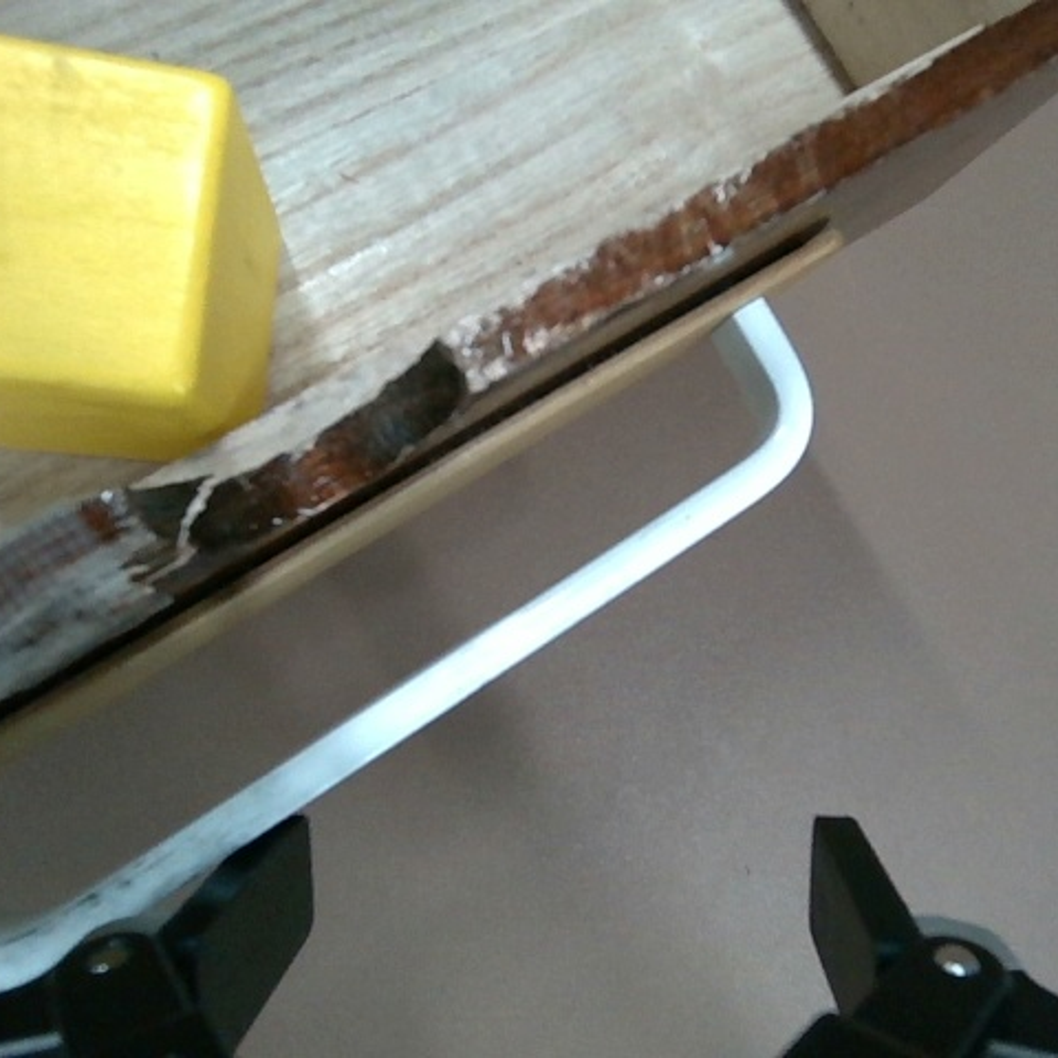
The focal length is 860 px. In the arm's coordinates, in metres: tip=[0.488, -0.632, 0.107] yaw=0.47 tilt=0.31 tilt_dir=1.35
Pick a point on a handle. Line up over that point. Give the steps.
Handle: pixel (12, 953)
Where the gripper would land: (510, 783)
Offset right in the picture ≈ -0.080 m
Offset up in the picture ≈ -0.001 m
Picture right, in the arm's axes = (cos(yaw), sin(yaw)) = (cos(0.47), sin(0.47)) = (0.892, 0.453)
Picture up, in the arm's axes = (-sin(yaw), cos(yaw)) = (-0.453, 0.892)
Move = offset right * picture right + offset up * picture up = -0.080 * (0.892, 0.453) + (-0.001) * (-0.453, 0.892) = (-0.071, -0.037) m
Target = tip + move = (0.488, -0.632) + (-0.071, -0.037) = (0.417, -0.669) m
Distance to move = sqrt((-0.071)^2 + (-0.037)^2) = 0.080 m
Lined up before the move (within 0.02 m)? 0.080 >= 0.02, so no
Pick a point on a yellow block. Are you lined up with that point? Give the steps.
Yellow block: pixel (89, 225)
Where the gripper would land: (510, 783)
Offset right in the picture ≈ -0.071 m
Offset up in the picture ≈ 0.097 m
Picture right, in the arm's axes = (cos(yaw), sin(yaw)) = (cos(0.47), sin(0.47)) = (0.892, 0.453)
Picture up, in the arm's axes = (-sin(yaw), cos(yaw)) = (-0.453, 0.892)
Move = offset right * picture right + offset up * picture up = -0.071 * (0.892, 0.453) + 0.097 * (-0.453, 0.892) = (-0.107, 0.054) m
Target = tip + move = (0.488, -0.632) + (-0.107, 0.054) = (0.381, -0.578) m
Distance to move = sqrt((-0.107)^2 + 0.054^2) = 0.120 m
Lined up (within 0.02 m)? 0.120 >= 0.02, so no
